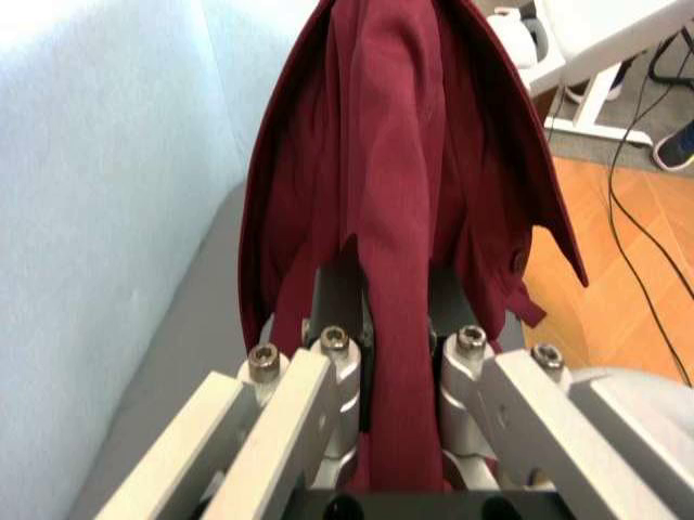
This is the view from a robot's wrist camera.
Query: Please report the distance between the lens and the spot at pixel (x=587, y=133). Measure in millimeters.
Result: 1541 millimeters.
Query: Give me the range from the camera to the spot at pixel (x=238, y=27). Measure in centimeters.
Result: 61.2 centimeters.
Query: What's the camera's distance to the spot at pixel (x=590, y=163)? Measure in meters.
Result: 1.440 meters.
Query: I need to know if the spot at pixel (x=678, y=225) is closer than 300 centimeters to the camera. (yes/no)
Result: Yes.
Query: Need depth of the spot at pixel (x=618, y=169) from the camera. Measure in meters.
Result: 1.420 meters.
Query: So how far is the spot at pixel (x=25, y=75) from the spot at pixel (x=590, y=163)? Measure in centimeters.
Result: 173.3 centimeters.
